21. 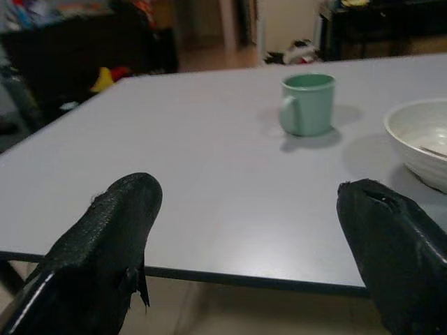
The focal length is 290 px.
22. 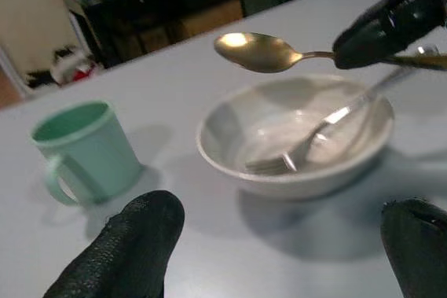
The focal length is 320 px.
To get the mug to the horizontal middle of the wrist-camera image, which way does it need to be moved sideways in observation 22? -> right
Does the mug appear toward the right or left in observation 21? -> right
